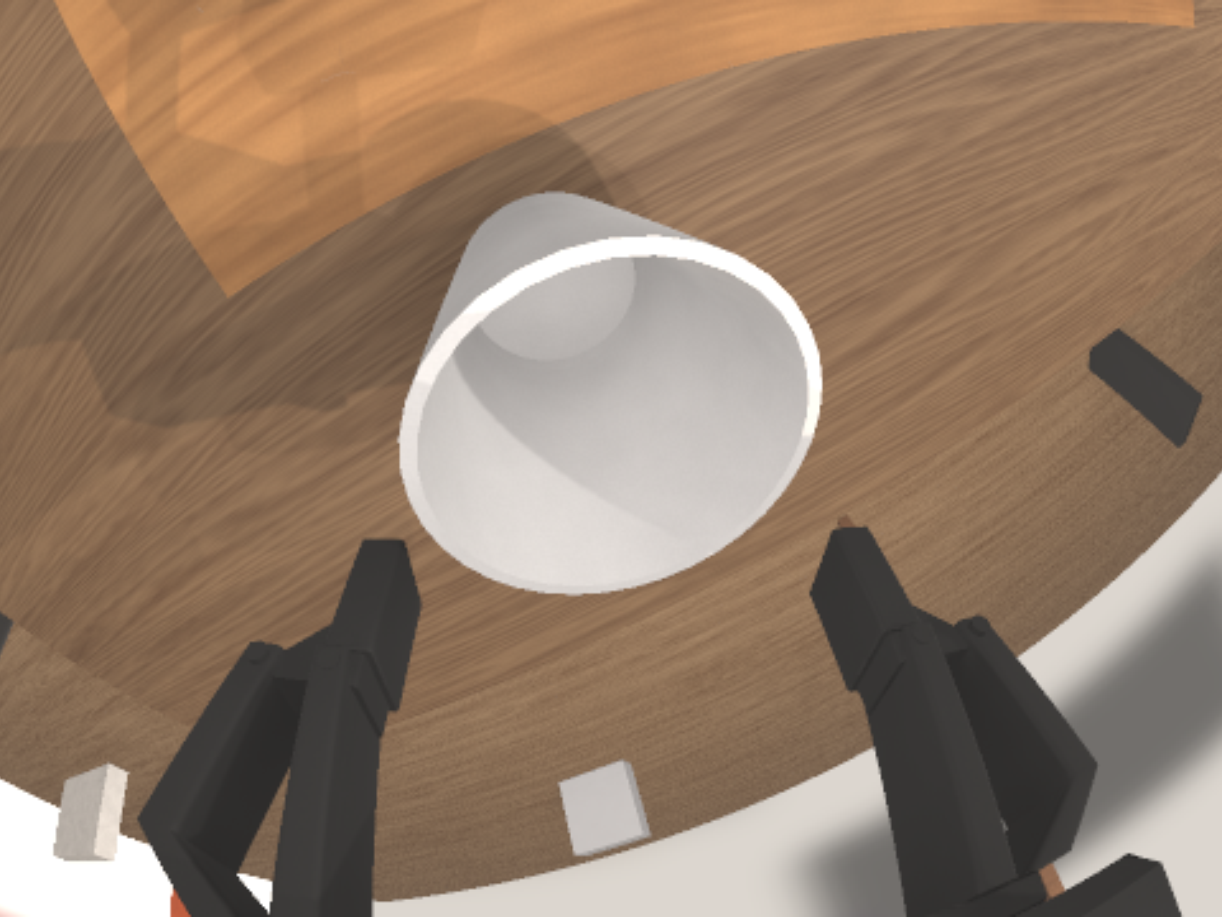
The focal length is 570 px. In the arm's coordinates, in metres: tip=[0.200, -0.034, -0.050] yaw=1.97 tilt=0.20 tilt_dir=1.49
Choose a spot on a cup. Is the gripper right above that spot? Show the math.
Cup: pixel (604, 401)
Spot straight below the gripper: (609, 530)
Offset right in the picture ≈ 0.009 m
Offset up in the picture ≈ 0.008 m
Picture right, in the arm's axes = (cos(yaw), sin(yaw)) = (cos(1.97), sin(1.97)) = (-0.389, 0.921)
Picture up, in the arm's axes = (-sin(yaw), cos(yaw)) = (-0.921, -0.389)
Move = offset right * picture right + offset up * picture up = 0.009 * (-0.389, 0.921) + 0.008 * (-0.921, -0.389) = (-0.011, 0.005) m
New position = tip + move = (0.200, -0.034) + (-0.011, 0.005) = (0.189, -0.029) m
Length of the move = sqrt((-0.011)^2 + 0.005^2) = 0.012 m
Lined up (within 0.02 m)? 0.012 < 0.02, so yes
